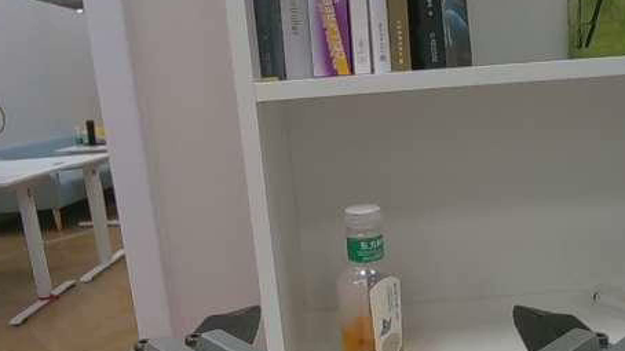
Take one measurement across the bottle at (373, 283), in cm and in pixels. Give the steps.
Actual span: about 6.9 cm
Edges: (337, 285), (399, 282)
Span in pixels = sqrt((399 - 337)^2 + (285 - 282)^2) = 62 px
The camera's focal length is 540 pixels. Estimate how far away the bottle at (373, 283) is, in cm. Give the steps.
Depth = focal length * actual span / span in pixels = 540 * 6.9 / 62 = 60.1 cm
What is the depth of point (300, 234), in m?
0.797
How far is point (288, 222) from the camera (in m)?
0.688
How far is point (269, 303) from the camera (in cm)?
55.2
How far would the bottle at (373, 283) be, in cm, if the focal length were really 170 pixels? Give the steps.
Depth = focal length * actual span / span in pixels = 170 * 6.9 / 62 = 18.9 cm
